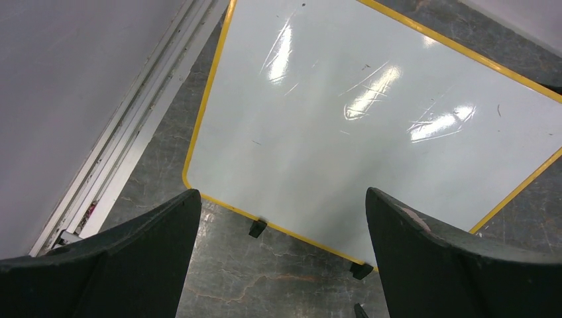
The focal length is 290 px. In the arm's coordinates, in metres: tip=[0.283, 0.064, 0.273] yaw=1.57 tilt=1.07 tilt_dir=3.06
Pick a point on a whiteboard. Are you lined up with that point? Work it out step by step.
Whiteboard: pixel (348, 106)
Where the gripper would land if lowered vertically: (259, 205)
Offset right in the image: about 0.082 m
Offset up in the image: about 0.095 m
Image right, in the arm's axes = (cos(yaw), sin(yaw)) = (cos(1.57), sin(1.57)) = (0.001, 1.000)
Image up, in the arm's axes = (-sin(yaw), cos(yaw)) = (-1.000, 0.001)
Move = offset right * image right + offset up * image up = 0.082 * (0.001, 1.000) + 0.095 * (-1.000, 0.001) = (-0.095, 0.082) m
Goal = tip + move = (0.283, 0.064) + (-0.095, 0.082) = (0.188, 0.146) m
Distance to move = sqrt((-0.095)^2 + 0.082^2) = 0.125 m
Lined up (within 0.02 m)? 0.125 >= 0.02, so no
